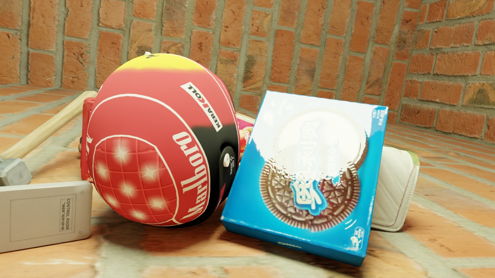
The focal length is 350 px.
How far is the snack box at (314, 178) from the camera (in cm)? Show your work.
Edges: (329, 98), (292, 248)
True size ~ 23.1 cm
Apparent size = sqrt((329 - 292)**2 + (248 - 98)**2) = 154 px
Distance = focal length * true size / apparent size = 350 * 23.1 / 154 = 52.5 cm
